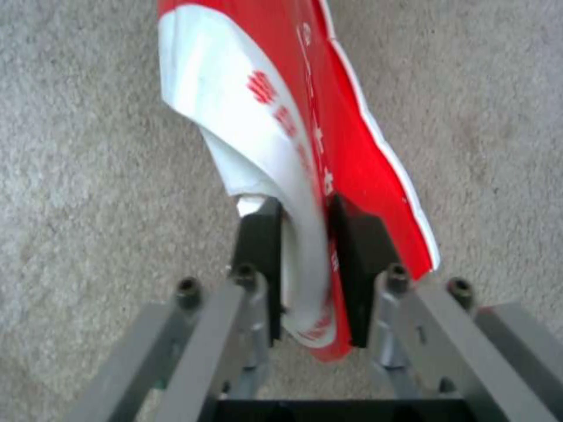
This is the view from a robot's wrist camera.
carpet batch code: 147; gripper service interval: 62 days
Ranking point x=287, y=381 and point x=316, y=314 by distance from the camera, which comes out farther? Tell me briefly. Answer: Point x=287, y=381 sits farther back.
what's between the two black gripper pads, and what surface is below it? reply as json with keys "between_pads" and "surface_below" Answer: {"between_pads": "red and white wrapper", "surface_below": "grey carpet"}
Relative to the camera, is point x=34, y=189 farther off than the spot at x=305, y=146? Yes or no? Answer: Yes
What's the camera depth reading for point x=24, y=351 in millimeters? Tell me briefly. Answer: About 146 mm from the camera.
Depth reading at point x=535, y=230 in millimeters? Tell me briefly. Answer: 172 mm from the camera.
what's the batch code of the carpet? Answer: the carpet's batch code is 147.
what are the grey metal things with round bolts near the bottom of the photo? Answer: they're the arms of the gripper's fingers.
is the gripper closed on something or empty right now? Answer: it's closed on something, with its two pads pinching it.
